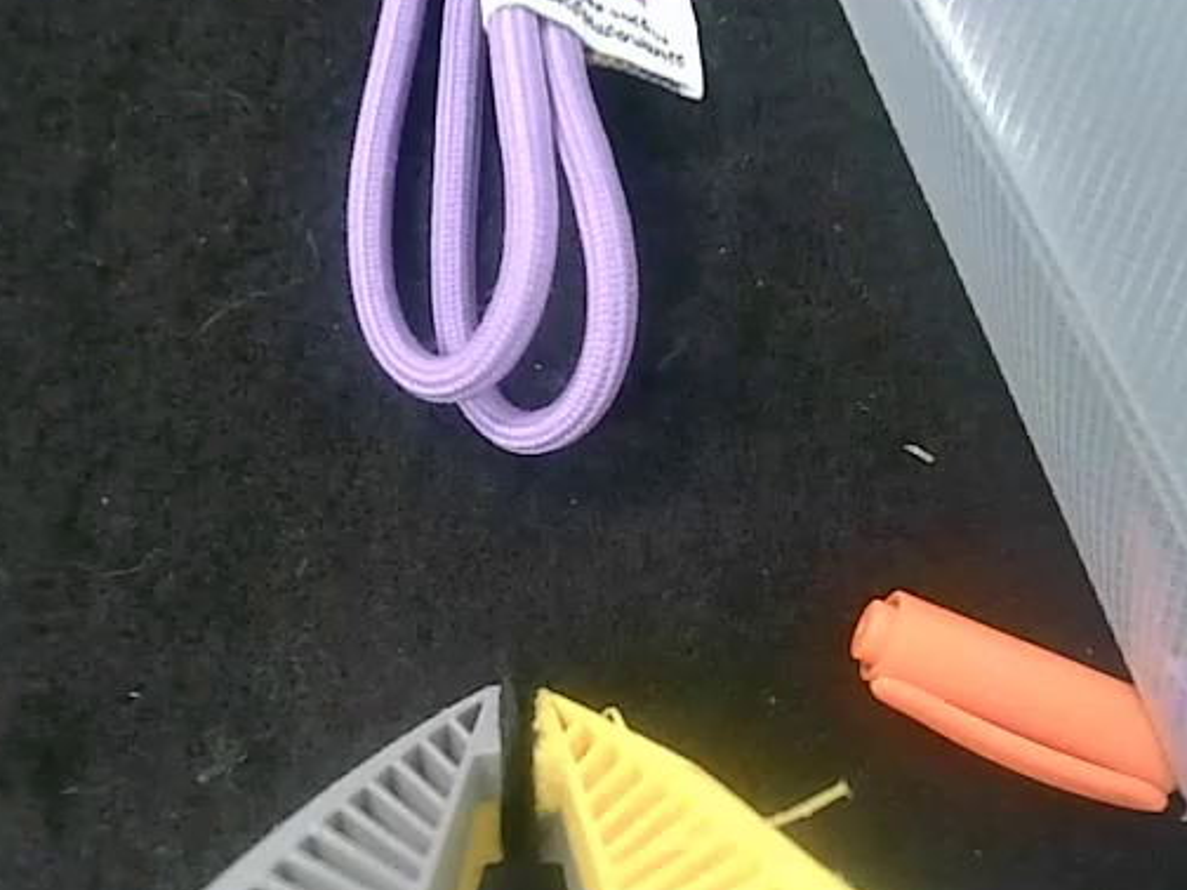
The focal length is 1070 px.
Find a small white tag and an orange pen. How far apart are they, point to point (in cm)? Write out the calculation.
Small white tag: pixel (594, 20), depth: about 13.4 cm
Orange pen: pixel (1016, 702), depth: about 12.7 cm
Offset across the image: about 9.8 cm
Depth offset = 13.4 - 12.7 = 0.7 cm
Total distance = sqrt(offset across the image^2 + depth offset^2) = sqrt(9.8^2 + 0.7^2) = 9.8 cm
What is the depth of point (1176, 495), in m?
0.130
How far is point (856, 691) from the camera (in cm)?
13.6
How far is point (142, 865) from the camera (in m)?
0.135
